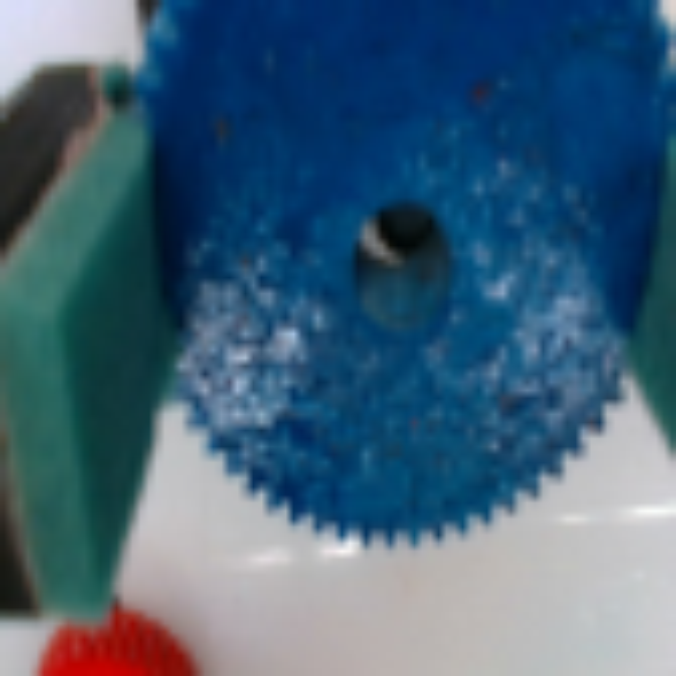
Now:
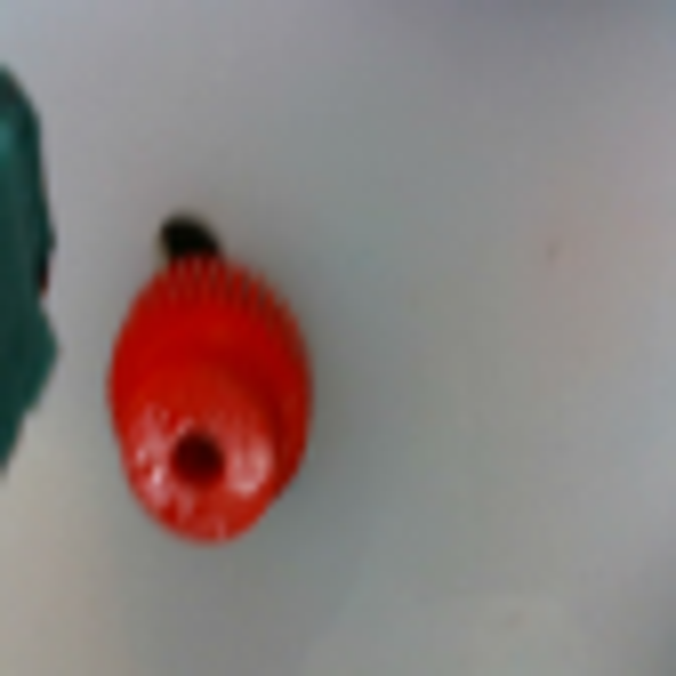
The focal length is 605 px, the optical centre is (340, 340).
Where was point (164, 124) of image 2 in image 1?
out of view
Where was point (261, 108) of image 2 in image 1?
out of view
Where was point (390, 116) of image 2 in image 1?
out of view
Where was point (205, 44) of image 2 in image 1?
out of view
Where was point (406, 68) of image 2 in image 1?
out of view
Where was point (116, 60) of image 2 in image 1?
out of view
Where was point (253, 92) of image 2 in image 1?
out of view
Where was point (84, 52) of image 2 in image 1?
out of view
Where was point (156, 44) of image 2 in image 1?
out of view
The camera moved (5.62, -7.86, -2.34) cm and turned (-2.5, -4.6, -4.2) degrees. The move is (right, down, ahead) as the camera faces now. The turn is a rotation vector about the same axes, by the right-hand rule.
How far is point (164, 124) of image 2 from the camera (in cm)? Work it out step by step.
Match in image 1: out of view, so can't triangulate
Depth ≈ 25.4 cm
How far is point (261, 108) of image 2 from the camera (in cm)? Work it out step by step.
Match in image 1: out of view, so can't triangulate
Depth ≈ 25.0 cm
